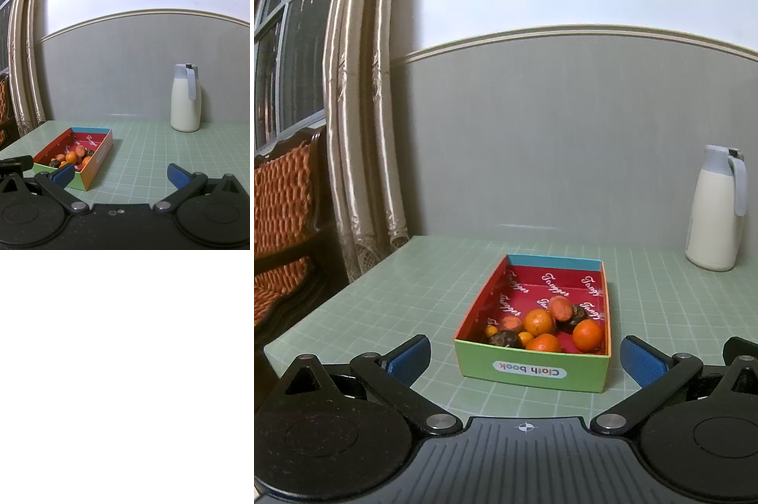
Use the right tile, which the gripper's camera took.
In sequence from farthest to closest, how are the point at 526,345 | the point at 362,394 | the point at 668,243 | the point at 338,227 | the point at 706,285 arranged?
the point at 338,227 > the point at 668,243 > the point at 706,285 > the point at 526,345 > the point at 362,394

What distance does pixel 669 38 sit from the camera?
463mm

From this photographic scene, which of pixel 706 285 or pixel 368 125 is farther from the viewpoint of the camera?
pixel 368 125

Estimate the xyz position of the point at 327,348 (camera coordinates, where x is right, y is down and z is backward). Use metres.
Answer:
(-0.270, 0.138, -0.358)

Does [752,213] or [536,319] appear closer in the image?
[536,319]

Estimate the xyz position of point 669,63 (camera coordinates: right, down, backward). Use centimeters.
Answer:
(36.7, -44.8, -49.0)

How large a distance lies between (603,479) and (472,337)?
31.9 centimetres

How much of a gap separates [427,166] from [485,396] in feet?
2.193

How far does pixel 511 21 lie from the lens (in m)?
0.578

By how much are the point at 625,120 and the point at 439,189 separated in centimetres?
52.2

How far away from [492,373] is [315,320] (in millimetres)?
344

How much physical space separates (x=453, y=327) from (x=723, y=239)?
0.541 m

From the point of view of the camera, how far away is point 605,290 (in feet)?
1.231

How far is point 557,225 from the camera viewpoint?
0.725 meters

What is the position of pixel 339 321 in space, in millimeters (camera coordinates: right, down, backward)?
(-282, 111, -422)

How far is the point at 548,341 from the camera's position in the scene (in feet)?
1.032

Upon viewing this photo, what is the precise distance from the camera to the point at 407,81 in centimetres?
70.9

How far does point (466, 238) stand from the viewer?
0.826m

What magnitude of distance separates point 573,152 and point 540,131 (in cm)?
9.5

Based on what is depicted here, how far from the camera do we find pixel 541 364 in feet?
0.909

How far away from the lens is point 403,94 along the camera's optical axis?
0.726 metres

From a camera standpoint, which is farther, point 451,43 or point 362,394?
point 451,43

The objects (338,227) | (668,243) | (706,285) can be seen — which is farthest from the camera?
(338,227)
